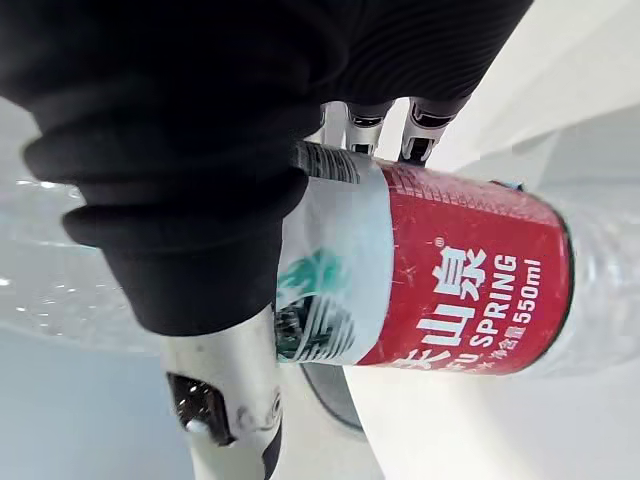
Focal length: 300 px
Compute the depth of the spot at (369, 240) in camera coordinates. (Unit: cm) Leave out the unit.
8.3
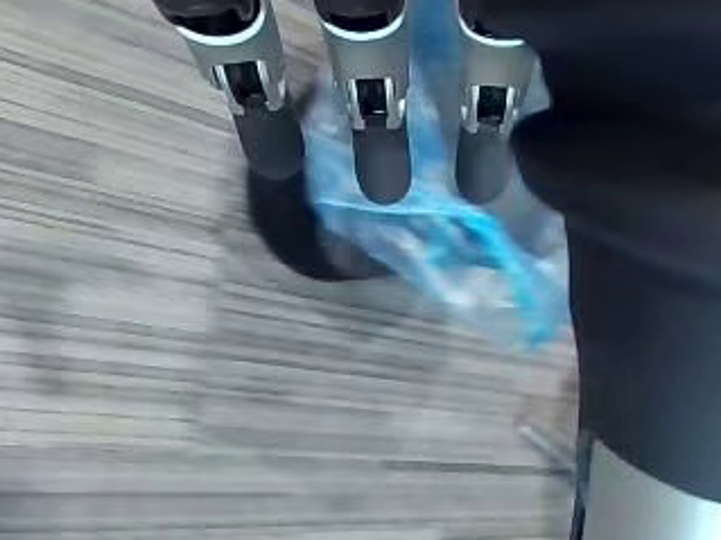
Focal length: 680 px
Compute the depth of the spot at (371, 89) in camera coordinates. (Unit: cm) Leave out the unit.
16.3
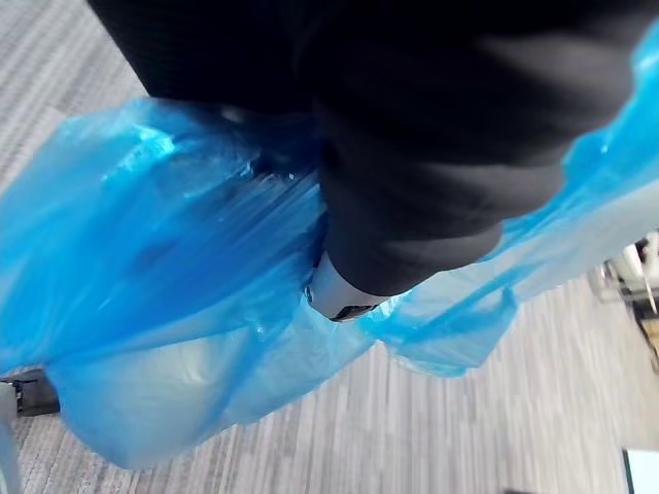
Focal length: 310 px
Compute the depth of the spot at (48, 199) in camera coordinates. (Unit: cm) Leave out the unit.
13.7
